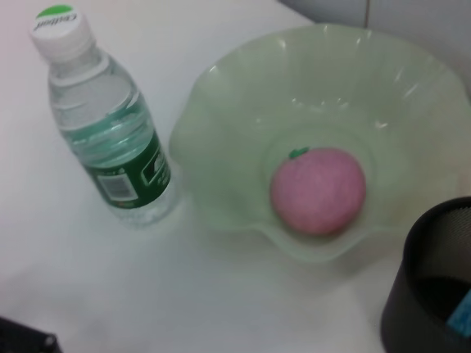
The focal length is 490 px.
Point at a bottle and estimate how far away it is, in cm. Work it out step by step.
Position in the image: (100, 110)
Edges: (65, 138), (137, 91)
Span in the image = √((137 − 65)² + (138 − 91)²) = 86 px
Actual span ≈ 5.6 cm
Depth = focal length × actual span ÷ span in the image = 490 × 5.6 ÷ 86 = 31.9 cm
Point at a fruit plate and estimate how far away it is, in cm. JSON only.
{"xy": [360, 92], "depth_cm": 41.4}
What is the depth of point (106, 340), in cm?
35.0
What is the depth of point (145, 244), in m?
0.388
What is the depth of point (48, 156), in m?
0.455
